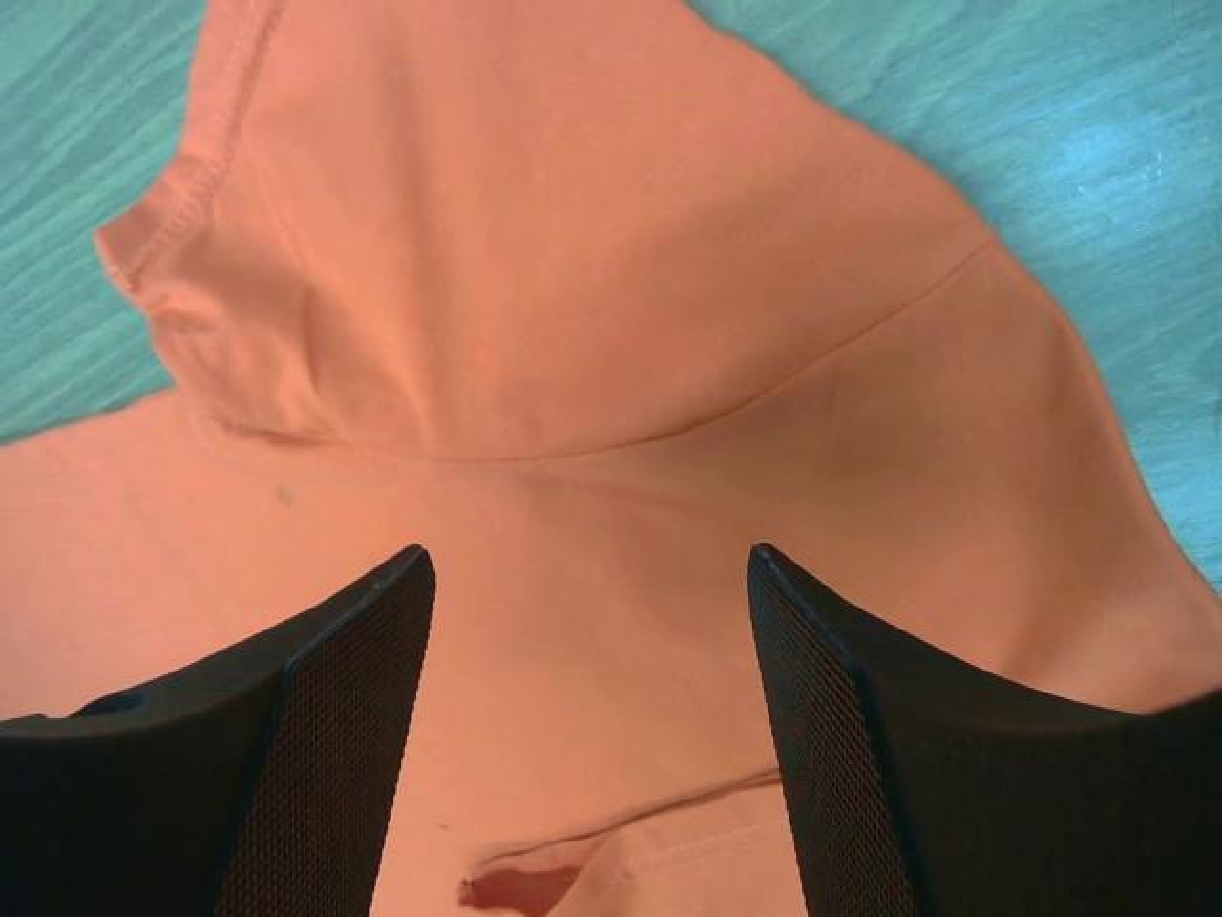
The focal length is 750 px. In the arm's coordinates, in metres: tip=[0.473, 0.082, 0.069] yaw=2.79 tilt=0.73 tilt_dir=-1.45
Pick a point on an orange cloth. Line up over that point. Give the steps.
Orange cloth: at (531, 291)
Spot straight below the gripper: (667, 493)
Error right in the picture ≈ -0.036 m
Error up in the picture ≈ 0.052 m
Picture right, in the arm's axes = (cos(yaw), sin(yaw)) = (cos(2.79), sin(2.79)) = (-0.939, 0.344)
Picture up, in the arm's axes = (-sin(yaw), cos(yaw)) = (-0.344, -0.939)
Move = error right × picture right + error up × picture up = -0.036 × (-0.939, 0.344) + 0.052 × (-0.344, -0.939) = (0.016, -0.061) m
Target = tip + move = (0.473, 0.082) + (0.016, -0.061) = (0.489, 0.021) m
Distance to move = √(0.016² + (-0.061)²) = 0.063 m
Already lined up (within 0.02 m)? 0.063 ≥ 0.02, so no
